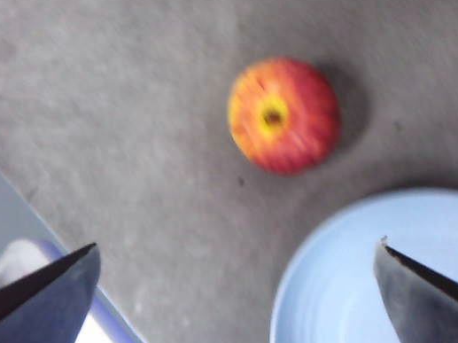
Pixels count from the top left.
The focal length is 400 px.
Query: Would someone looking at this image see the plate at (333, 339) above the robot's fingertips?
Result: No.
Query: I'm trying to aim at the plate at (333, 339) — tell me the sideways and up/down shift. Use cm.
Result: Right by 6.3 centimetres / down by 13.3 centimetres.
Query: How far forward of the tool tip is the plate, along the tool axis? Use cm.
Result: 10.2 centimetres.
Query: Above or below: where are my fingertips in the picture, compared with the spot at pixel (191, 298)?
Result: Above.
